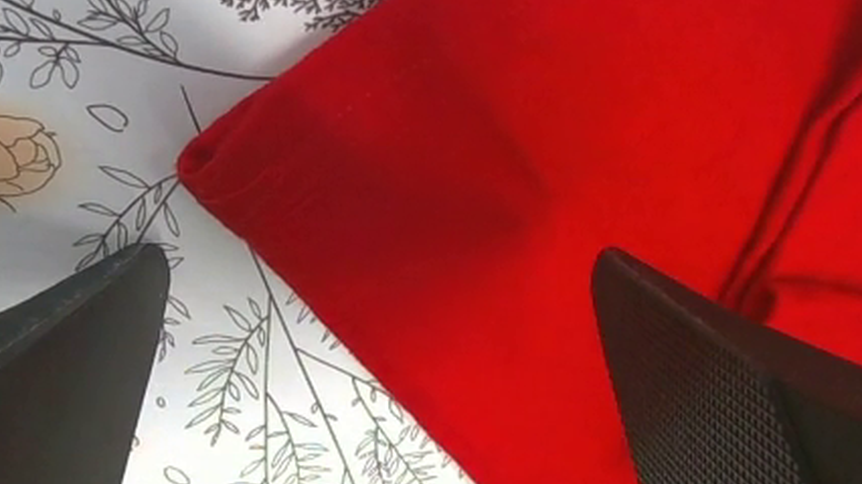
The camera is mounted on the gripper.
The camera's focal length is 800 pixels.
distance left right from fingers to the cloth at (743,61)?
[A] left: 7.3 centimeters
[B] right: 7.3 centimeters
[B]
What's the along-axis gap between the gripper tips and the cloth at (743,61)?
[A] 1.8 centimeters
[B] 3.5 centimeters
[B]
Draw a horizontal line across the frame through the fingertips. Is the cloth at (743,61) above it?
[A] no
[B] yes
[B]
